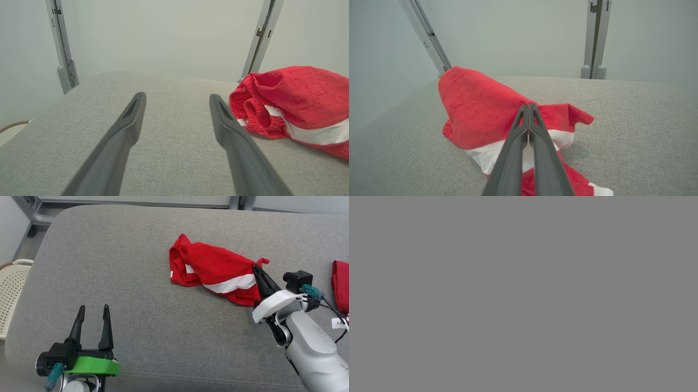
Q1. What is the distance between the camera and the garment at (307, 98) in centimeters?
A1. 24.1 centimeters

Q2. What is the distance between the camera and the spot at (54, 178) in centimeters?
A2. 21.1 centimeters

Q3. What is the distance between the camera and the spot at (214, 33) in centimeters?
A3. 77.2 centimeters

Q4. What is the distance between the camera and the spot at (289, 49) in centimeters?
A4. 77.4 centimeters

Q5. What is the distance between the camera and the spot at (26, 7) in centimeters?
A5. 54.5 centimeters

Q6. What is the distance between the camera and the spot at (343, 77) in centimeters?
A6. 23.9 centimeters

Q7. How far off is the spot at (76, 100) from whoever took this picture in centimeters?
A7. 36.3 centimeters

Q8. How far into the scene is the spot at (111, 34), counting from the camera in centimeters?
A8. 81.2 centimeters

